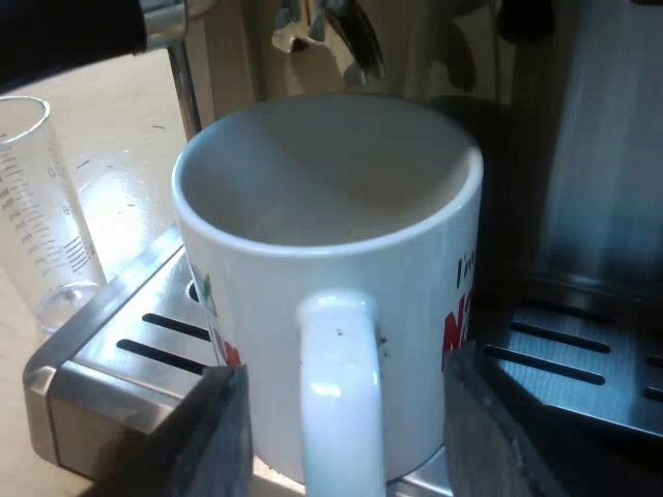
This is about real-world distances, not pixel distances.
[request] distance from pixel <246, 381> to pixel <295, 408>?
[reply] About 5.2 cm, straight-line.
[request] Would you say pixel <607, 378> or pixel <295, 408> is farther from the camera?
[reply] Pixel <607, 378>, it's more distant.
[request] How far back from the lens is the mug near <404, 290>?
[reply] The depth is 15.0 cm.
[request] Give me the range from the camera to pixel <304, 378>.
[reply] About 13.0 cm.
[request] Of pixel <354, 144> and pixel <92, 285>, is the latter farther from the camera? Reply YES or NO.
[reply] YES
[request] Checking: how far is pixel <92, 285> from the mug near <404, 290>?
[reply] About 23.8 cm, straight-line.
